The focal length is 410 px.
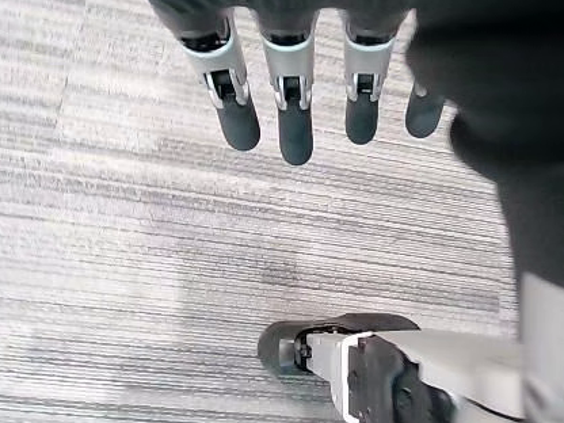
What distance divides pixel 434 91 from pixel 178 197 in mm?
446

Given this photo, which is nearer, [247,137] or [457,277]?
[247,137]

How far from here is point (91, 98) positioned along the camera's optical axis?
0.49 m

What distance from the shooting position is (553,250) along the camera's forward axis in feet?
0.21

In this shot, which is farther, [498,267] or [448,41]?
[498,267]

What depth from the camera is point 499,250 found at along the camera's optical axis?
20.28 inches

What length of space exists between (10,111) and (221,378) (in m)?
0.38

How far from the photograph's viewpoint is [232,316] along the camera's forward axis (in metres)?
0.47

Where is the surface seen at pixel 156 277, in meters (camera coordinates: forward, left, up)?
(0.468, 0.138, -0.073)

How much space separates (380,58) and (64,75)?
17.71 inches

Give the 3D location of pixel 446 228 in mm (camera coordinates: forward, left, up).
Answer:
(512, -212, -21)

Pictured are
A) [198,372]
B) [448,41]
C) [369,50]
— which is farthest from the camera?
[198,372]

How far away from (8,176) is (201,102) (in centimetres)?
22.2

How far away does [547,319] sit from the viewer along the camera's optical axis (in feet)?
0.24

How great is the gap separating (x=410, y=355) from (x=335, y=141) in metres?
0.33

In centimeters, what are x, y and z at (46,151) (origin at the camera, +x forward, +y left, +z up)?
(47.9, 25.8, 6.7)

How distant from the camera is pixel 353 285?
48.6 cm

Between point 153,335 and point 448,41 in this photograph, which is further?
point 153,335

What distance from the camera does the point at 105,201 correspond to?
476 mm

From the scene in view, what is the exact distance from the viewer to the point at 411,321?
474 mm

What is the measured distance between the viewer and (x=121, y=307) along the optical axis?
46.0 cm

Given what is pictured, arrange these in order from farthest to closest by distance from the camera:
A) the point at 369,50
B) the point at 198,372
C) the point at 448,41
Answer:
the point at 198,372, the point at 369,50, the point at 448,41

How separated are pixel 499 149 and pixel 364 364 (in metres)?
0.25
